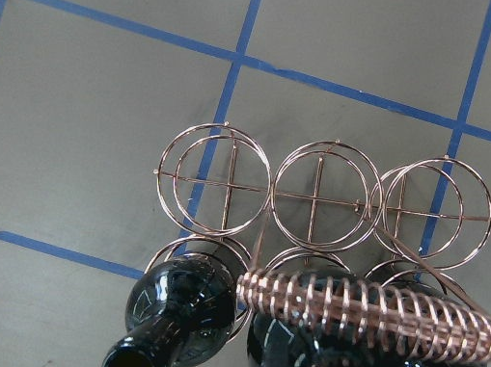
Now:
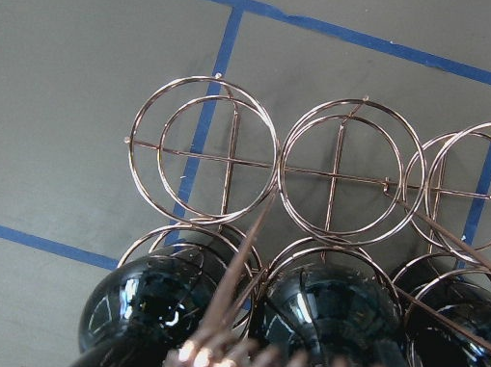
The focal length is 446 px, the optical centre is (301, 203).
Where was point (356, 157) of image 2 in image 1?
[332, 183]
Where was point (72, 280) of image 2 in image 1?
[95, 286]
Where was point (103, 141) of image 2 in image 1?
[124, 169]
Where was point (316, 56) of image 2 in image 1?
[300, 102]
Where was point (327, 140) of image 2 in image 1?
[309, 169]
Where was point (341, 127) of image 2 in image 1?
[321, 159]
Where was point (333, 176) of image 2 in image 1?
[314, 199]
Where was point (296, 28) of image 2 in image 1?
[284, 79]
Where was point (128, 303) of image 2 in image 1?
[163, 292]
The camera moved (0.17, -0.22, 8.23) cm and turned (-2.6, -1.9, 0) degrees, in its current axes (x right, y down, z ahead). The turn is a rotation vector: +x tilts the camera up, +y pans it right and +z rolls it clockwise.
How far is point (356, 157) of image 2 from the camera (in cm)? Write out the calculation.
Same point in image 1: (332, 183)
Lens distortion: small
With the camera's turn undone = (332, 183) rotated by (2.6, 1.9, 0) degrees = (347, 163)
Disparity in x = 347 − 356 = -9 px, too small to triangulate
Estimated depth ≈ 37.3 cm
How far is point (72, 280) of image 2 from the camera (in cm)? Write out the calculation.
Same point in image 1: (95, 286)
Lens distortion: small
With the camera's turn undone = (95, 286) rotated by (2.6, 1.9, 0) degrees = (114, 264)
Disparity in x = 114 − 72 = 42 px
Pixels from centre = 114 − 301 = -187 px
Depth = (focal length × move right − pixels from centre × move ahead) / disparity = (446 × 0.17 − (-187) × 8.23) / 42 = (75.82 − (-1539.01)) / 42 = 1614.83 / 42 = 38.4 cm
